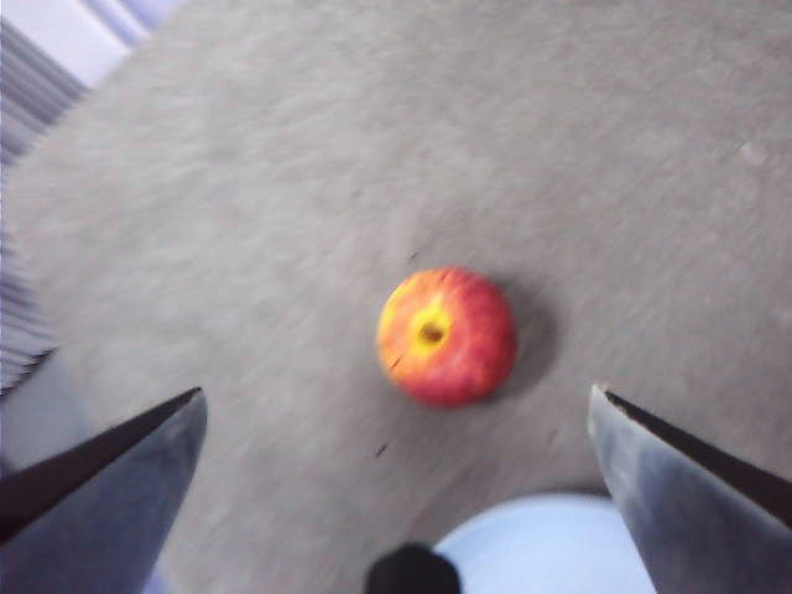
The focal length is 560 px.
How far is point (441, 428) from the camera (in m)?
0.326
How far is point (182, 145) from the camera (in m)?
0.492
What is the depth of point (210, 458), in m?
0.373
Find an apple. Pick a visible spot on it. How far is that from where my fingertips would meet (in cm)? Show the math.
Where the fingertips would meet: at (405, 402), depth ~ 13.4 cm
Apple: at (447, 334), depth ~ 28.9 cm
Forward = object depth - fingertip depth = 28.9 - 13.4 = 15.5 cm
Right of the fingertips ~ 2.2 cm
Down from the fingertips ~ -0.5 cm
Straight-line distance = sqrt(forward**2 + right**2 + down**2) = sqrt(15.5**2 + 2.2**2 + (-0.5)**2) = 15.7 cm
